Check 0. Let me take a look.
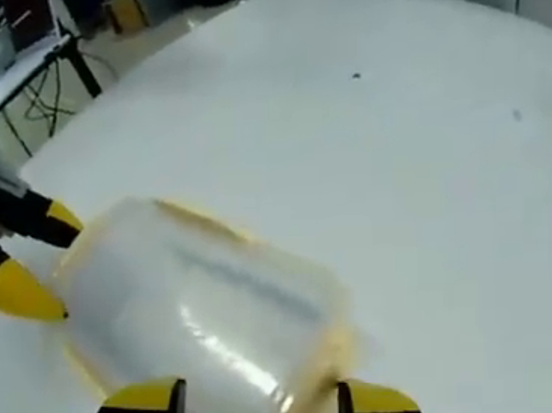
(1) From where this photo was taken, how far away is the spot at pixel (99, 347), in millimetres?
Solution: 197 mm
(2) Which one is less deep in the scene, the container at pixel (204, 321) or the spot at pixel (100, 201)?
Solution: the container at pixel (204, 321)
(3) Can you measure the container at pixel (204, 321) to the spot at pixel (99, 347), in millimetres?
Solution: 98 mm
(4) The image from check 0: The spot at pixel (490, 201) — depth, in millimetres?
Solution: 227 mm
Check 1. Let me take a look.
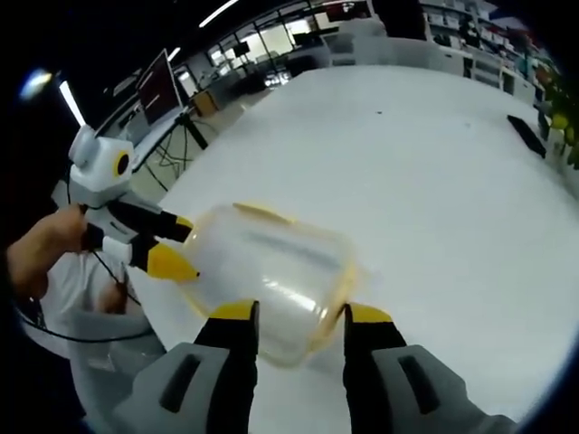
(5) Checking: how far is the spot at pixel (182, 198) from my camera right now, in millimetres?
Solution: 405 mm
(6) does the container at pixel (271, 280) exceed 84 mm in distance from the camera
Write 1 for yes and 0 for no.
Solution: 1
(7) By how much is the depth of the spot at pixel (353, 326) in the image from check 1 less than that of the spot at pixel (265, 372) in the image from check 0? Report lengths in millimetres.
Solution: 77 mm
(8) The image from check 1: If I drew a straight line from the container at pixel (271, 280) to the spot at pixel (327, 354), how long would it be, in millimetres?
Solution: 92 mm
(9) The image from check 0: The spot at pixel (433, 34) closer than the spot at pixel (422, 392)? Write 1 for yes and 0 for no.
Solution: 0
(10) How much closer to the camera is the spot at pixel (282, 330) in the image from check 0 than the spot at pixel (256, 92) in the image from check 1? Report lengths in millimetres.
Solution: 3536 mm
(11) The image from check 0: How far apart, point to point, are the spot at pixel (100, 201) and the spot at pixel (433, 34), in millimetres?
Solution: 583 mm
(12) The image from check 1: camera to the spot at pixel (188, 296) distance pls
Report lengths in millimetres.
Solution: 233 mm
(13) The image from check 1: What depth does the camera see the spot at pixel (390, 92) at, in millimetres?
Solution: 405 mm
